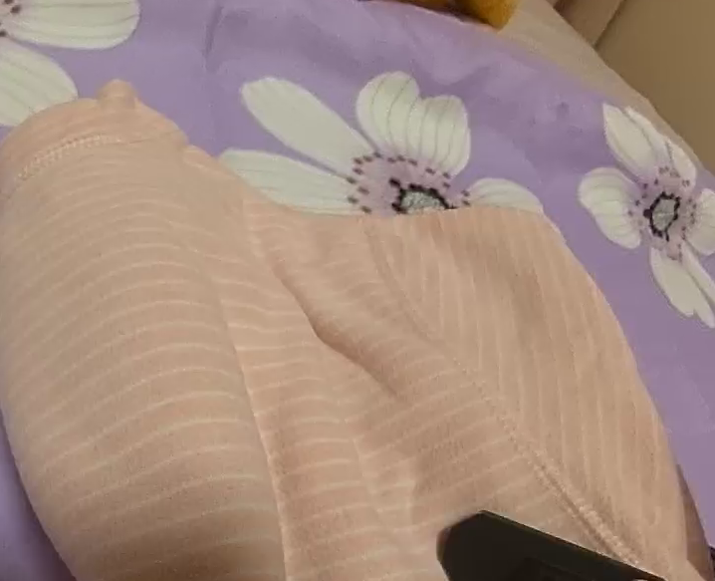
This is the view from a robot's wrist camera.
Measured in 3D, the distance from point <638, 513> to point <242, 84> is 12.0 inches.
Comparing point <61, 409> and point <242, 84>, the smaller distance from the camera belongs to point <61, 409>.
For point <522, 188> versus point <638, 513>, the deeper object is point <522, 188>.
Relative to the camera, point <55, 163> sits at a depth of 5.8 inches.
